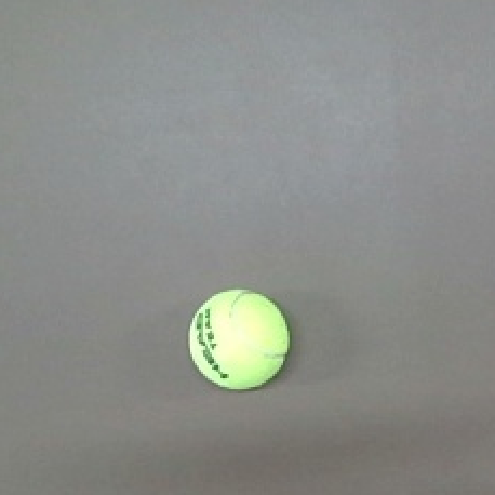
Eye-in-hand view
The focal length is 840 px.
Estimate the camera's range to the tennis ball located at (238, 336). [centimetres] approx. 53.9 centimetres
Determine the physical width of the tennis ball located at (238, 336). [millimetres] approx. 65 millimetres
